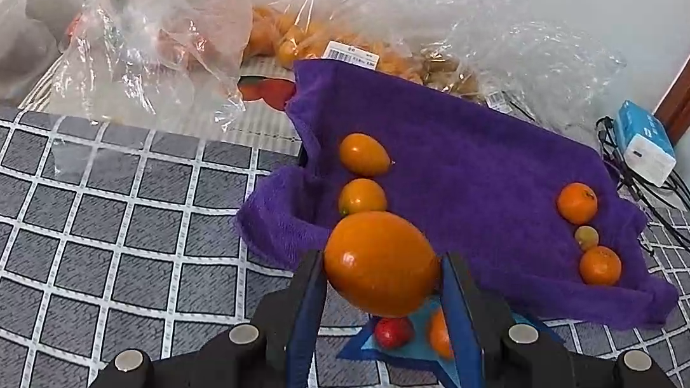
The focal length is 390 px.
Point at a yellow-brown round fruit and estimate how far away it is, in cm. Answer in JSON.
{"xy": [382, 265], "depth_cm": 10.7}
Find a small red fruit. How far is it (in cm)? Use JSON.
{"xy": [393, 334], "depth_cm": 21.3}
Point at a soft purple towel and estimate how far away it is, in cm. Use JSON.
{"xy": [478, 176], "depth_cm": 36.3}
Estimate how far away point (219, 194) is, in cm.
25.8
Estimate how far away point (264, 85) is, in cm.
37.2
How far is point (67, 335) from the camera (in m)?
0.15
